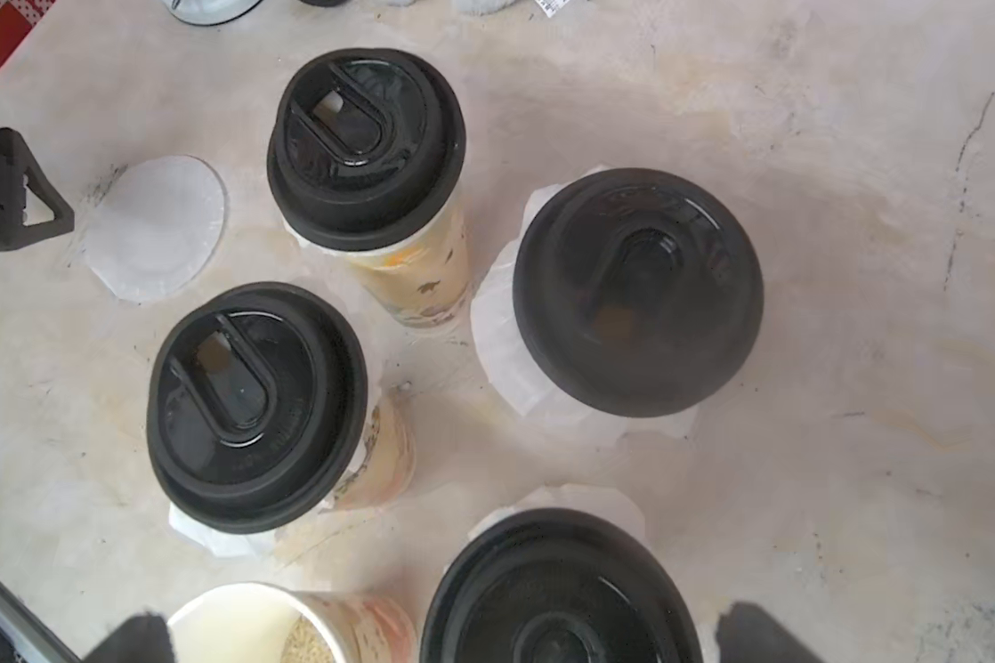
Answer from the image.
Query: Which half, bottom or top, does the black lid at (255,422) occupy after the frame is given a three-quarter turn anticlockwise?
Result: top
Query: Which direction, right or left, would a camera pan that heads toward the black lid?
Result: left
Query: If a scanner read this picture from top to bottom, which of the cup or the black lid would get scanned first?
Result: the cup
